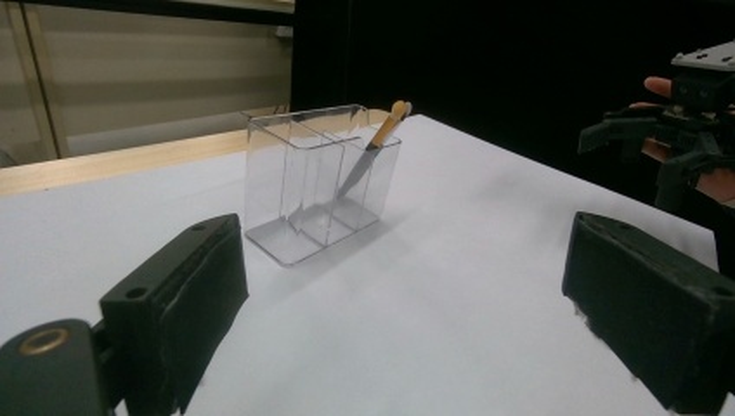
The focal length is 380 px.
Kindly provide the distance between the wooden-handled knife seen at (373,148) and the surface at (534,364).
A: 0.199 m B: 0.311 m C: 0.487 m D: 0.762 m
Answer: A: 0.199 m
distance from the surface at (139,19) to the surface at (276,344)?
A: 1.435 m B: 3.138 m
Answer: A: 1.435 m
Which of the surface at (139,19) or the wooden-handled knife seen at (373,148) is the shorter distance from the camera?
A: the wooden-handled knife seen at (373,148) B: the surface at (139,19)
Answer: A: the wooden-handled knife seen at (373,148)
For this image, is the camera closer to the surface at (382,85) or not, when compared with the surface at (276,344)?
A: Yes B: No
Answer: B: No
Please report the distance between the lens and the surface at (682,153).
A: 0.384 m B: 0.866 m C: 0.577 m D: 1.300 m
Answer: A: 0.384 m
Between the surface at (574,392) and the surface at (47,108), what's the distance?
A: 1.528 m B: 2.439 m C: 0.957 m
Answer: A: 1.528 m
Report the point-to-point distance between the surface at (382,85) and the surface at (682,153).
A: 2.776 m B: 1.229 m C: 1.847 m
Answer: B: 1.229 m
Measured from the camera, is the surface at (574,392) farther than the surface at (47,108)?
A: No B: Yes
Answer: A: No
